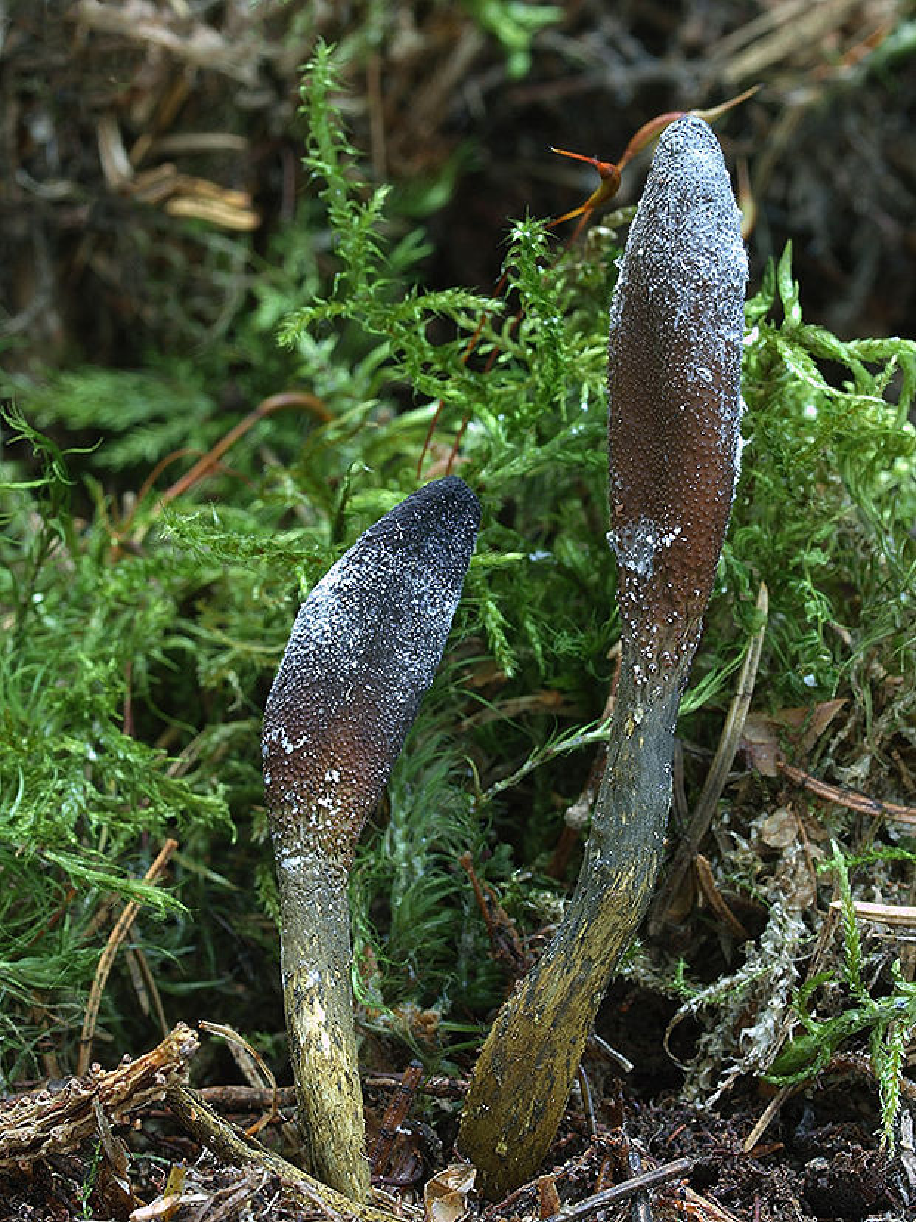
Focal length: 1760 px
is the camera less than 7 centimeters away from the shorter fungus fruiting body at (x=344, y=777)
True or false?
=> False
Estimate the true distance between the shorter fungus fruiting body at (x=344, y=777) and the spot at (x=45, y=661).
=> 3.9 centimeters
How far away from the viewer does the spot at (x=45, y=661) sit?
=> 13.8 centimeters
